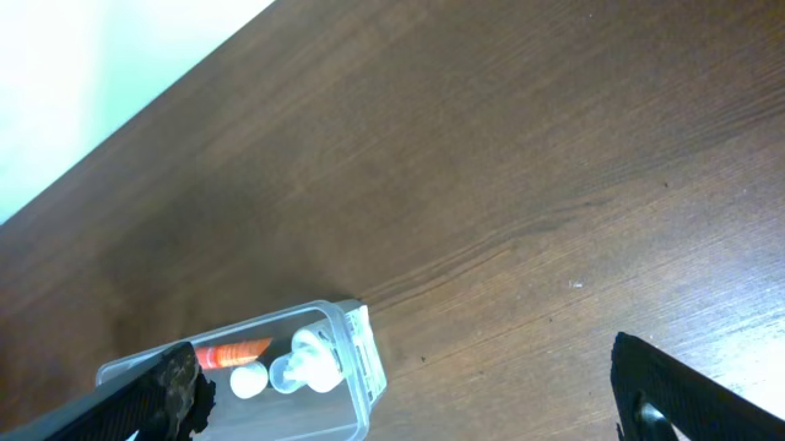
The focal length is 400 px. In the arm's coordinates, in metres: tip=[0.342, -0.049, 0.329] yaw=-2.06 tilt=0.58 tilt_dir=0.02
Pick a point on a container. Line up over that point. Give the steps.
Container: pixel (307, 414)
Spot straight below the gripper: (488, 273)
Offset right in the picture ~ -0.213 m
Offset up in the picture ~ -0.176 m
Picture right, in the arm's axes = (cos(yaw), sin(yaw)) = (cos(-2.06), sin(-2.06)) = (-0.470, -0.883)
Picture up, in the arm's axes = (-sin(yaw), cos(yaw)) = (0.883, -0.470)
Move = offset right * picture right + offset up * picture up = -0.213 * (-0.470, -0.883) + (-0.176) * (0.883, -0.470) = (-0.055, 0.271) m
Target = tip + move = (0.342, -0.049) + (-0.055, 0.271) = (0.287, 0.222) m
Length of the move = sqrt((-0.055)**2 + 0.271**2) = 0.277 m
Lined up already (within 0.02 m)? 0.277 >= 0.02, so no
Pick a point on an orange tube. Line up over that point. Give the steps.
Orange tube: pixel (236, 354)
Spot straight below the gripper: (488, 273)
Offset right in the picture ~ -0.287 m
Offset up in the picture ~ -0.101 m
Picture right, in the arm's axes = (cos(yaw), sin(yaw)) = (cos(-2.06), sin(-2.06)) = (-0.470, -0.883)
Picture up, in the arm's axes = (-sin(yaw), cos(yaw)) = (0.883, -0.470)
Move = offset right * picture right + offset up * picture up = -0.287 * (-0.470, -0.883) + (-0.101) * (0.883, -0.470) = (0.046, 0.301) m
Target = tip + move = (0.342, -0.049) + (0.046, 0.301) = (0.388, 0.252) m
Length of the move = sqrt(0.046**2 + 0.301**2) = 0.304 m
Lined up already (within 0.02 m)? 0.304 >= 0.02, so no
